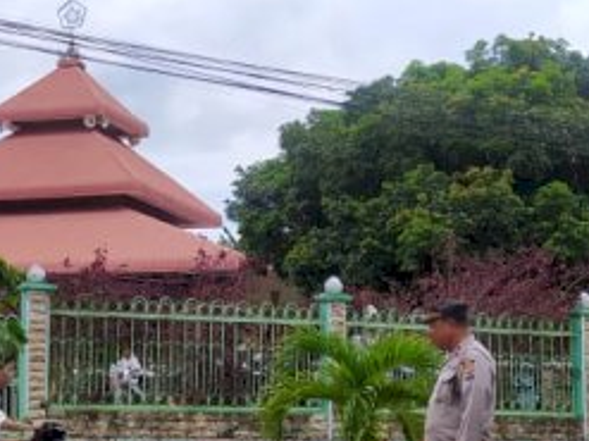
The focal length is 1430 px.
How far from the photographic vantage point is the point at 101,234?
86.9 ft

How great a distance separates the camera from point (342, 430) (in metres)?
13.0

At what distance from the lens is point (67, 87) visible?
103ft

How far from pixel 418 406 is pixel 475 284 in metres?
7.51

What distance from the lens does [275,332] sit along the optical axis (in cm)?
1421

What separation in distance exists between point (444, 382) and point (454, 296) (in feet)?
41.0

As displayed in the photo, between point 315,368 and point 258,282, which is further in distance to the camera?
point 258,282

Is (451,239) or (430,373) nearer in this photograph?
(430,373)

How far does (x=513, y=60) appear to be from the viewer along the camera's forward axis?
2901 centimetres

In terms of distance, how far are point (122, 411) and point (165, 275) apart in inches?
394

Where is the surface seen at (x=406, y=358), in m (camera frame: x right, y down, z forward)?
(0.97, 1.22, 12.75)

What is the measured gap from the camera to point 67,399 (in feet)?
43.5

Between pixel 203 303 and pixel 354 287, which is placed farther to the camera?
pixel 354 287

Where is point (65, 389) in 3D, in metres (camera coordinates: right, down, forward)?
(-2.14, 1.59, 13.26)

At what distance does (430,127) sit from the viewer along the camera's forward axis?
24776 mm

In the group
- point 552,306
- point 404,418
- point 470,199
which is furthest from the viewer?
point 470,199

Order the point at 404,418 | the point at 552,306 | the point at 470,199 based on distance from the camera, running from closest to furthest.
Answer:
the point at 404,418, the point at 552,306, the point at 470,199

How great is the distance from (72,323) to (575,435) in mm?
6084

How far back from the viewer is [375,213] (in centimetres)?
2415

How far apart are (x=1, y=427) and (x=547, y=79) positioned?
18322mm

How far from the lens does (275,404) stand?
510 inches

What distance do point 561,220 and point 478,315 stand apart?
8704 millimetres

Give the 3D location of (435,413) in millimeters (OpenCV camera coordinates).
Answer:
(704, 979, 7366)
